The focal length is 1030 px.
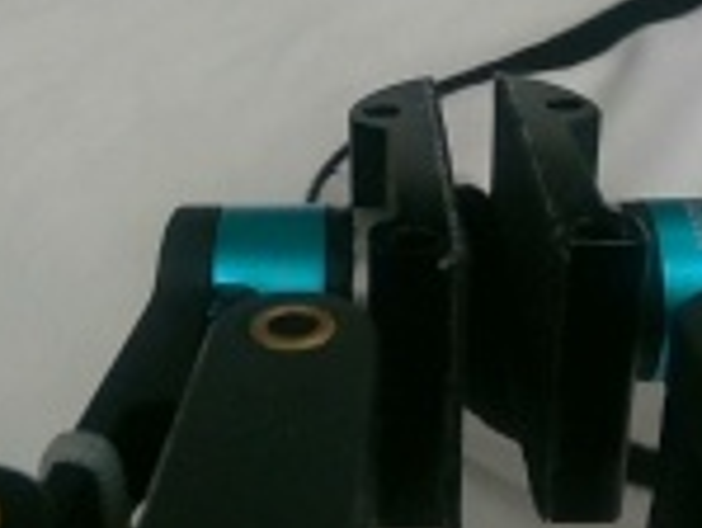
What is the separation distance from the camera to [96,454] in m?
0.072

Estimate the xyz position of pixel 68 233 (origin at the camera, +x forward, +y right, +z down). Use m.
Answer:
(0.172, -0.047, -0.005)

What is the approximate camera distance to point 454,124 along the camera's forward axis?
0.579 ft

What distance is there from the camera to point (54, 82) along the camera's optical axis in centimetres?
19.4

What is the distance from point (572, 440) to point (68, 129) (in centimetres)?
12.7

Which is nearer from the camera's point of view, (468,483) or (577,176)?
(577,176)

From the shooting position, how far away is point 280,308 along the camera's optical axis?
78 millimetres

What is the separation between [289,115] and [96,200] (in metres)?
0.037

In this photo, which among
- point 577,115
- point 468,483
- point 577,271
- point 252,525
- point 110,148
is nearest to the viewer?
point 252,525

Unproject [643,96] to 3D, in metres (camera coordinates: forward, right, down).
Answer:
(0.176, 0.051, -0.029)

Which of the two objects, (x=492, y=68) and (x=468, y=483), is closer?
(x=468, y=483)

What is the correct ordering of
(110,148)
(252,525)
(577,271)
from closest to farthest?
(252,525), (577,271), (110,148)

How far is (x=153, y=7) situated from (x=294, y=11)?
1.17 inches

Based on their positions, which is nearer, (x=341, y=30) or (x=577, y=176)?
(x=577, y=176)

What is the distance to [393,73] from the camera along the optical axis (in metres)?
0.185

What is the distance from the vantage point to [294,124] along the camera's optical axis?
0.181m

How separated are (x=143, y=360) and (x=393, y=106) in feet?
0.141

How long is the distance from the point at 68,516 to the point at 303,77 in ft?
0.432

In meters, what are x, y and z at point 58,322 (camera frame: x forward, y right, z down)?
(0.162, -0.046, 0.009)

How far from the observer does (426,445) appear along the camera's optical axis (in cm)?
8.8

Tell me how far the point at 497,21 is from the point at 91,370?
97 mm

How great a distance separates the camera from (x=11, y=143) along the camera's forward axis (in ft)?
0.609

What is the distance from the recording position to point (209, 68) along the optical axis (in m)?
0.192
